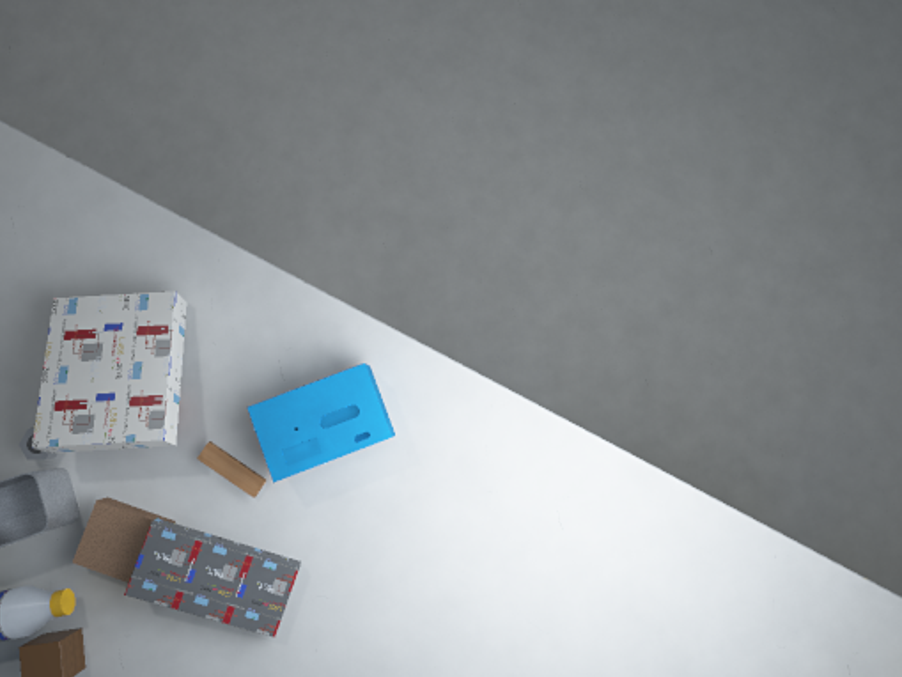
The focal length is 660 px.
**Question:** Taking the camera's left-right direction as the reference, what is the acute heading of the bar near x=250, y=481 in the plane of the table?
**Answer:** 34°

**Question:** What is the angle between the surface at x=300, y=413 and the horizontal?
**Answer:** 0°

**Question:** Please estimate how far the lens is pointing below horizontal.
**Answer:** 84°

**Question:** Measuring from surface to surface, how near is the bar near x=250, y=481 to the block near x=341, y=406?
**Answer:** 2.3 centimeters

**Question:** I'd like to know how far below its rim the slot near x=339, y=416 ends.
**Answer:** 0.7 centimeters

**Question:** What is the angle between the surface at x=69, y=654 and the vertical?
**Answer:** 1°

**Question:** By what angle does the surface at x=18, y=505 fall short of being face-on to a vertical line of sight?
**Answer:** 0°

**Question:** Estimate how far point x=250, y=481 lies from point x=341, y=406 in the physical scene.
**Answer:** 15.9 centimeters

